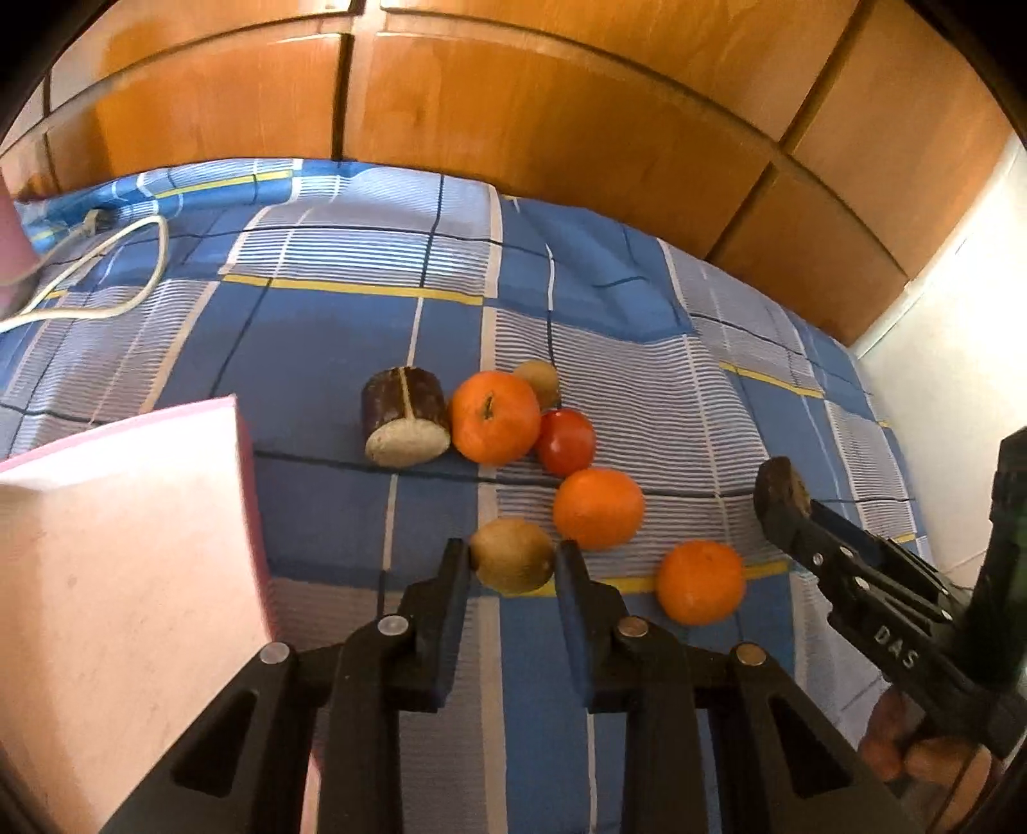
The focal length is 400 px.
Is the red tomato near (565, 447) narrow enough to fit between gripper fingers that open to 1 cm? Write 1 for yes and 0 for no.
0
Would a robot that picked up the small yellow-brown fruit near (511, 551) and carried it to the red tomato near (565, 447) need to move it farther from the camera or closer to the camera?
farther
